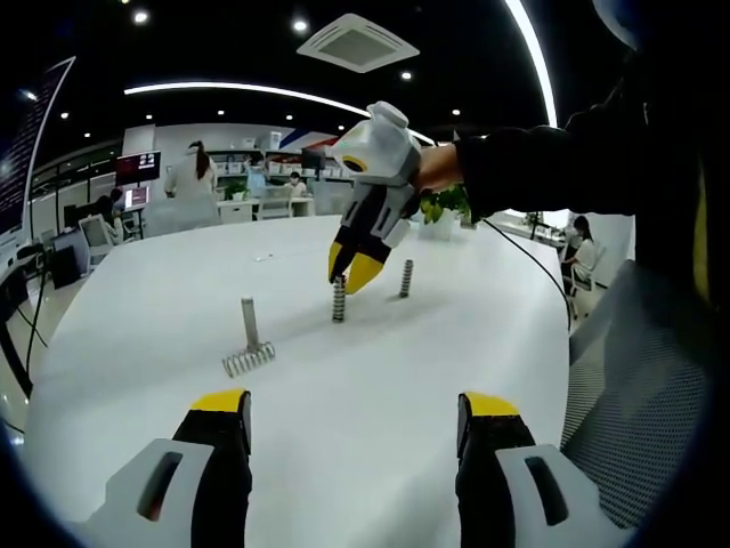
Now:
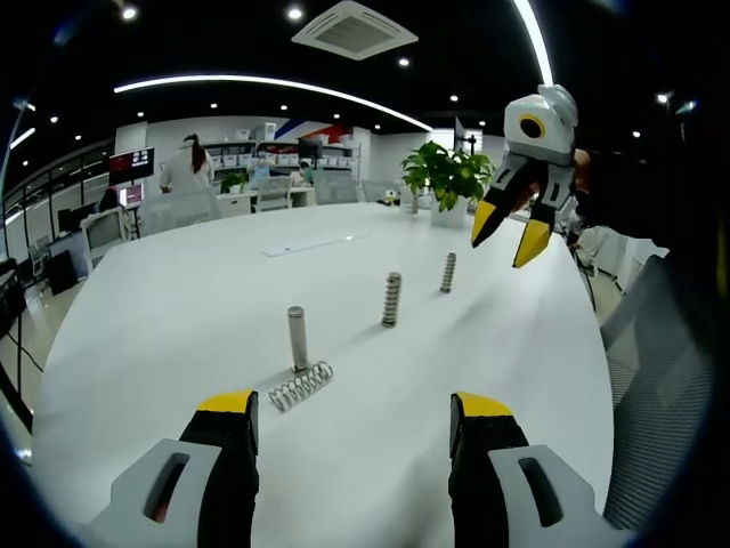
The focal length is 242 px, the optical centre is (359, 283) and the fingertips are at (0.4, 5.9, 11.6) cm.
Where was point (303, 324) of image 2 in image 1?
[253, 311]
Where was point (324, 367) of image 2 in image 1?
[269, 347]
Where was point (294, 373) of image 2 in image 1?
[246, 350]
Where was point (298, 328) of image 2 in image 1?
[248, 313]
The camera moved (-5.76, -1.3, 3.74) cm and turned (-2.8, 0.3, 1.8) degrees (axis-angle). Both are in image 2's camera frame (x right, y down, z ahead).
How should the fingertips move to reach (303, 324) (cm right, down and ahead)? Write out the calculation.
Same point in image 1: (253, 311)
Lens distortion: too large to triangulate
Depth by eye ≈ 16.8 cm
Right of the camera = (x - centre x) · depth / focal length = (303 - 359) · 16.8 / 242 = -3.9 cm
Down from the camera = (y - centre y) · depth / focal length = (324 - 283) · 16.8 / 242 = 2.8 cm
From the fingertips = (right, down, depth) - fingertips = (-3.9, 2.8, 16.8) - (0.4, 5.9, 11.6) = (-4.3, -3.1, 5.2) cm
Between the fingers? no
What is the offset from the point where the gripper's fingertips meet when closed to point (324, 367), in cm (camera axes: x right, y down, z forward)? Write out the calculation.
Same point in image 1: (269, 347)
Lens distortion: too large to triangulate
Depth by eye ≈ 19.4 cm
Right of the camera ≈ -3.0 cm
Down from the camera ≈ 7.0 cm
From the fingertips = (right, down, depth) - fingertips = (-3.0, 7.0, 19.4) - (0.4, 5.9, 11.6) = (-3.4, 1.1, 7.8) cm
Between the fingers? no
